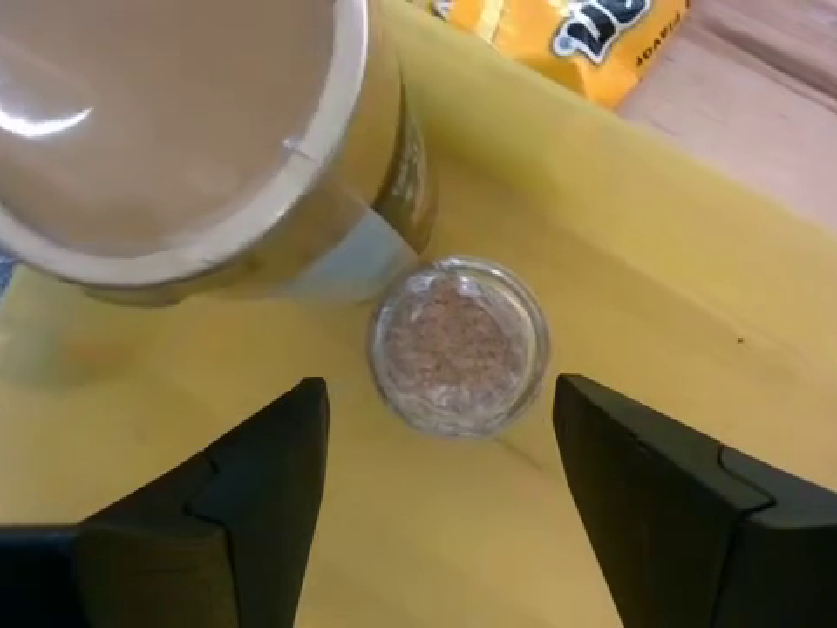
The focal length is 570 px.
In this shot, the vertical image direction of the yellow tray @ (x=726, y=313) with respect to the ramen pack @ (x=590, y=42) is down.
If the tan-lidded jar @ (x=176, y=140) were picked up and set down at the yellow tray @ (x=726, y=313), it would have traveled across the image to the right.
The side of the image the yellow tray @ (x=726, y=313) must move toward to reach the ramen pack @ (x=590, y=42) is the left.
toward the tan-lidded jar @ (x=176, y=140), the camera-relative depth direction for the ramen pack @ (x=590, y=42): closer
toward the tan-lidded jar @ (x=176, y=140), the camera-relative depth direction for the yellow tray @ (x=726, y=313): closer
